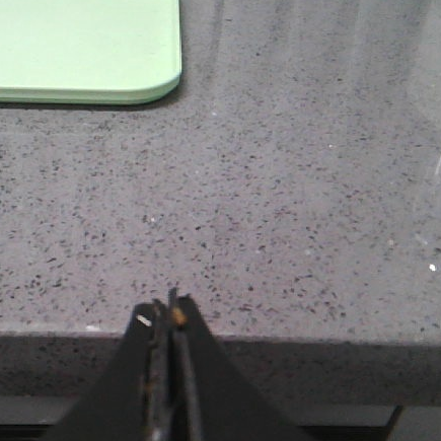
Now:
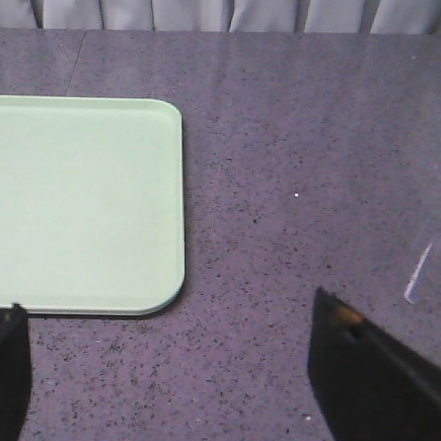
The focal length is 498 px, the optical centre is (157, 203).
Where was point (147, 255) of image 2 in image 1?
[141, 71]
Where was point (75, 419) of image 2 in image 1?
[56, 171]
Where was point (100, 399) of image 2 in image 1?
[85, 159]
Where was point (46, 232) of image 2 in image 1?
[31, 57]
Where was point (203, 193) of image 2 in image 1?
[201, 38]
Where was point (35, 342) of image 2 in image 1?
[14, 123]
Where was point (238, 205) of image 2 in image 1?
[240, 45]
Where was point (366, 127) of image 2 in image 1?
[371, 3]
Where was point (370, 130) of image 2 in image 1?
[375, 5]
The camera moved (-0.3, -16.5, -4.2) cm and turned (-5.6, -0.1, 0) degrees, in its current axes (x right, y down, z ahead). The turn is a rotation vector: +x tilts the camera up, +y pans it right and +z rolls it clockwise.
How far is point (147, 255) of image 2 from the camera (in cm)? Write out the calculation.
Match in image 1: (141, 71)
Lens distortion: small
With the camera's turn undone = (141, 71) rotated by (5.6, 0.1, 0) degrees = (141, 17)
Disparity in y = 17 − 255 = -238 px
Pixels from centre = 17 − 203 = -186 px
Depth = (focal length × move down − pixels from centre × move ahead) ÷ disparity = (498 × (-16.5) − (-186) × (-4.2)) ÷ (-238) = (-8217 − 781.2) ÷ (-238) = -8998.2 ÷ (-238) = 37.8 cm
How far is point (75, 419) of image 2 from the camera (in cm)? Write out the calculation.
Match in image 1: (56, 171)
Lens distortion: small
With the camera's turn undone = (56, 171) rotated by (5.6, 0.1, 0) degrees = (56, 122)
Disparity in y = 122 − 419 = -297 px
Pixels from centre = 122 − 203 = -81 px
Depth = (focal length × move down − pixels from centre × move ahead) ÷ disparity = (498 × (-16.5) − (-81) × (-4.2)) ÷ (-297) = (-8217 − 340.2) ÷ (-297) = -8557.2 ÷ (-297) = 28.8 cm
